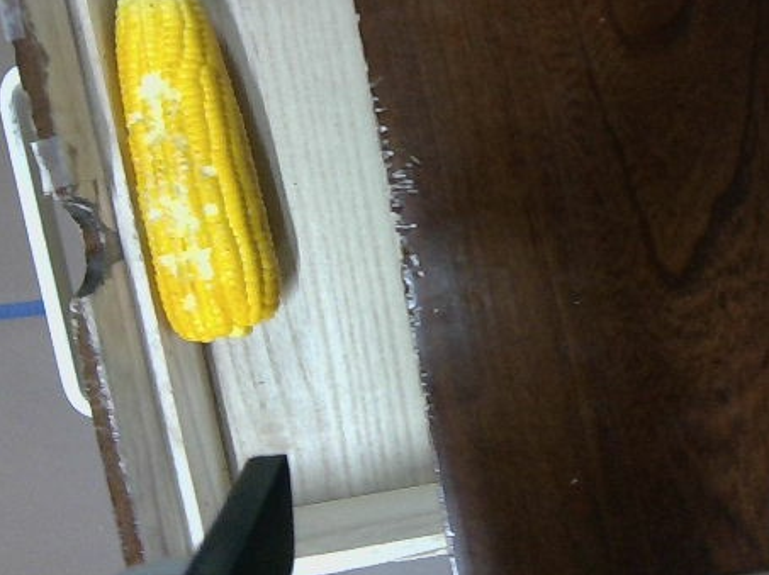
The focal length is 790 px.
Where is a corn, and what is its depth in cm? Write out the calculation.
Position in the image: (194, 173)
Opposite edges: (130, 149), (244, 122)
Span in the image = √((244 − 130)² + (149 − 122)²) = 117 px
Physical span ≈ 4.8 cm
Depth = focal length × physical span ÷ span in the image = 790 × 4.8 ÷ 117 = 32.4 cm
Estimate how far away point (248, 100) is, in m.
0.374
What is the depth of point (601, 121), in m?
0.286
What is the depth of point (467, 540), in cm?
29.5
